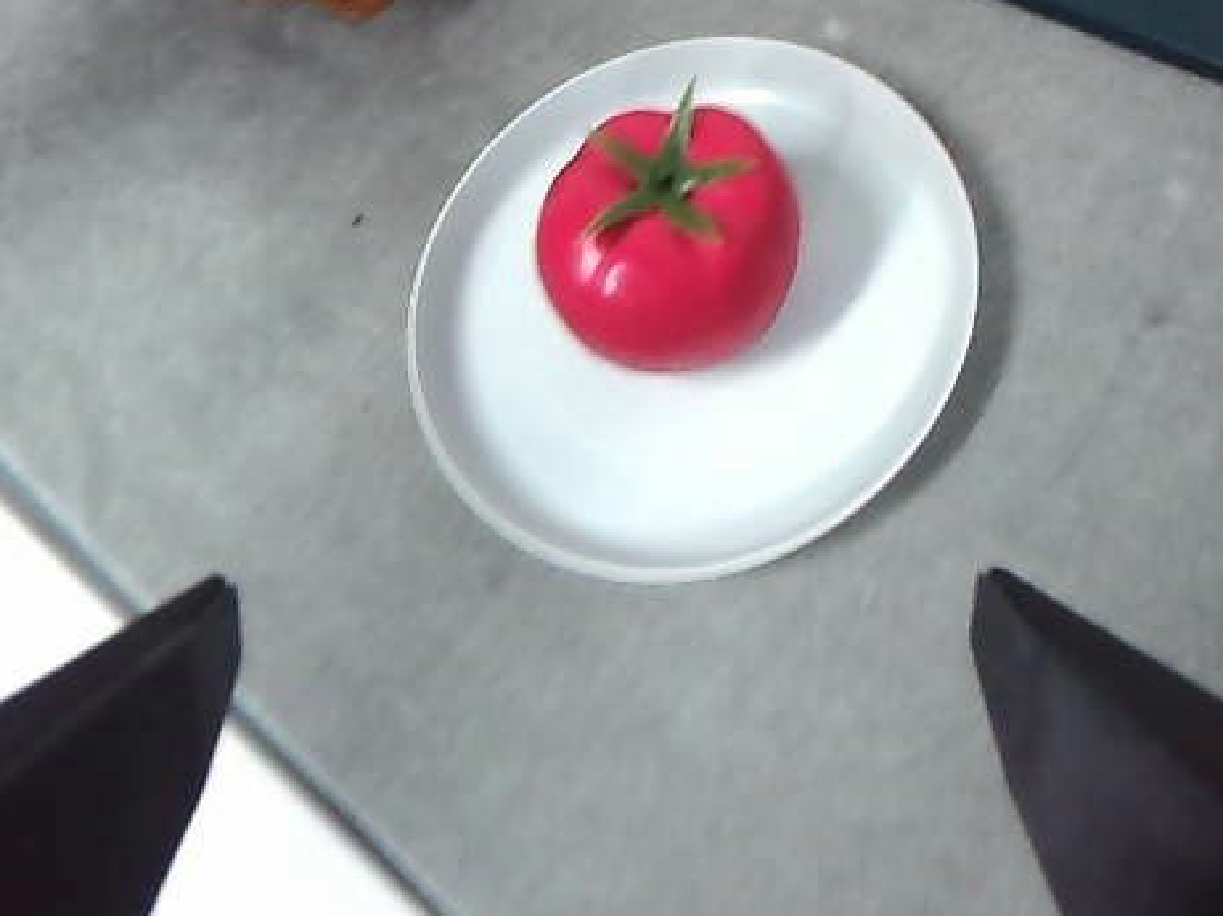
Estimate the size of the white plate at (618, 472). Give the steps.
Actual size ~ 18.3 cm
Edge pixels: (411, 309), (972, 309)
Size in the image = 972 - 411 = 561 px
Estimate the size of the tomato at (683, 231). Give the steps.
Actual size ~ 7.8 cm
Edge pixels: (543, 284), (794, 191)
Size in the image = sqrt((794 - 543)**2 + (284 - 191)**2) = 268 px
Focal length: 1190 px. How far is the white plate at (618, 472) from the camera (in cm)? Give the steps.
Distance = focal length * actual size / size in the image = 1190 * 18.3 / 561 = 38.8 cm
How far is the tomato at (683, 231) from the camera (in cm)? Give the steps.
Distance = focal length * actual size / size in the image = 1190 * 7.8 / 268 = 34.6 cm
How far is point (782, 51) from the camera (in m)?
0.40
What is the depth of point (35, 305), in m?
0.49
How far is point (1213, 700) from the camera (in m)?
0.09
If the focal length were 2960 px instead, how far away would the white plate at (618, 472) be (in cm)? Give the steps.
Distance = focal length * actual size / size in the image = 2960 * 18.3 / 561 = 96.6 cm
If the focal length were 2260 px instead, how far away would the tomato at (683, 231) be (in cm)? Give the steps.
Distance = focal length * actual size / size in the image = 2260 * 7.8 / 268 = 65.8 cm
